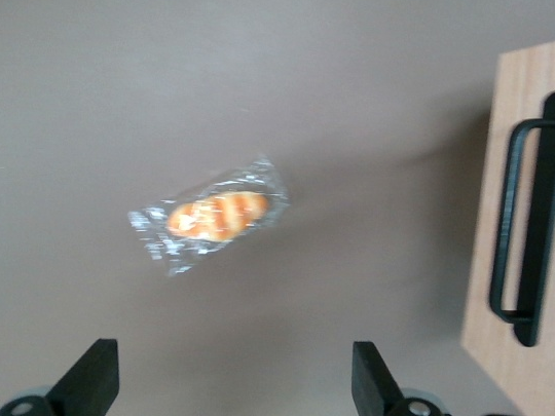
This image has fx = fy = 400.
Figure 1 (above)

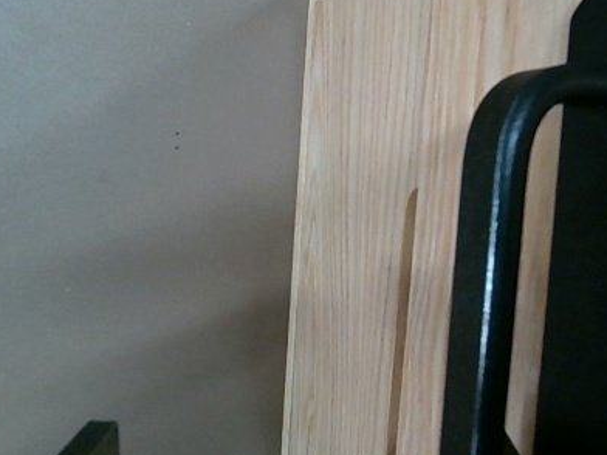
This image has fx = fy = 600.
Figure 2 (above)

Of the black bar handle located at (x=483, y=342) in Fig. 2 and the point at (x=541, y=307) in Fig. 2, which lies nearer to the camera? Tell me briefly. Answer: The black bar handle located at (x=483, y=342) in Fig. 2 is closest.
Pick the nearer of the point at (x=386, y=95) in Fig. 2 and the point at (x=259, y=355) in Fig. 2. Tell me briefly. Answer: Going with the point at (x=386, y=95) in Fig. 2.
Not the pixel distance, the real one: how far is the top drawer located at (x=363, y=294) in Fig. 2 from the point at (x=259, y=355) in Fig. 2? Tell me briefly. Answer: approx 132mm
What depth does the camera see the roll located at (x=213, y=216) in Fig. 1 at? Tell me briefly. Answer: The depth is 511mm.
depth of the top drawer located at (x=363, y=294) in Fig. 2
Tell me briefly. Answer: 261mm or so.
